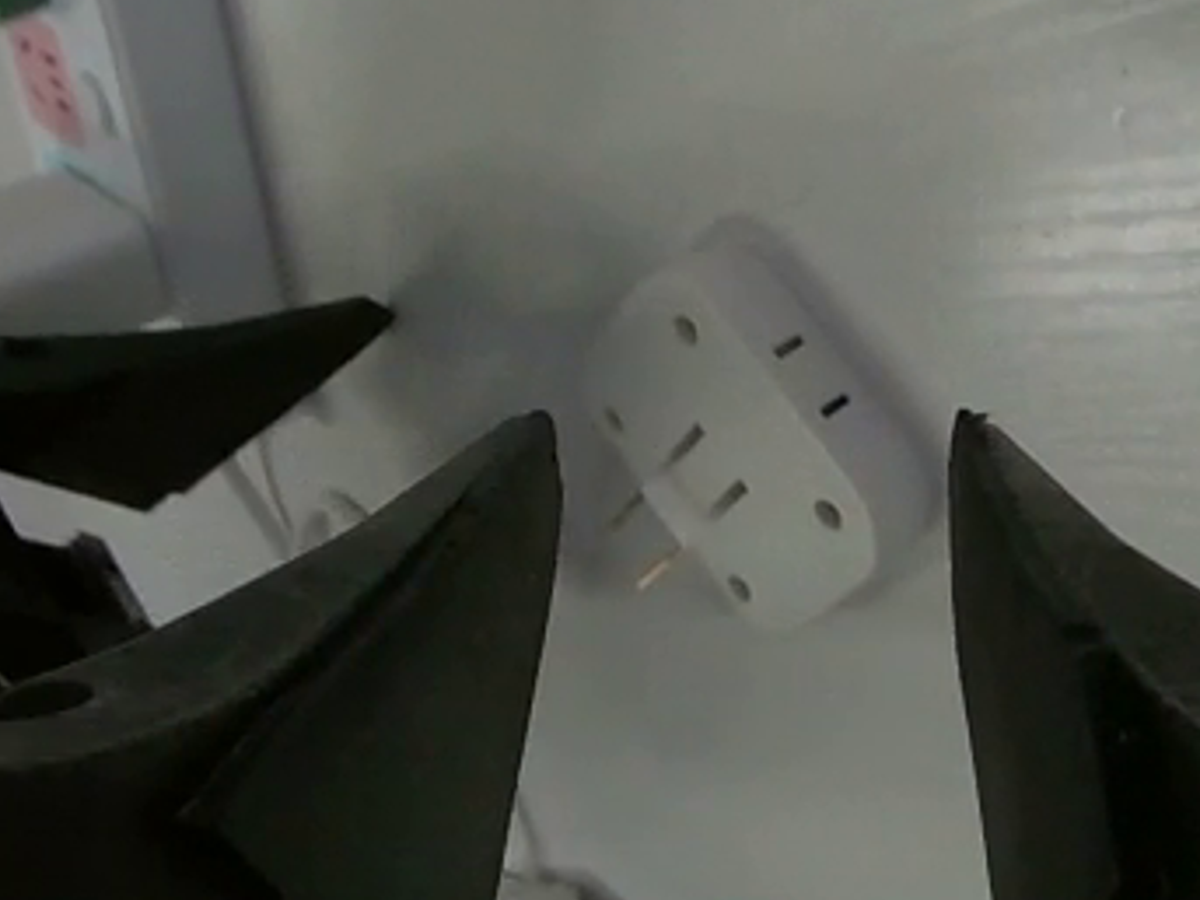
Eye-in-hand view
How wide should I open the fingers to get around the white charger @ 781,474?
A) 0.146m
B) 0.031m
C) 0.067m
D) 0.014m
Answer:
C)
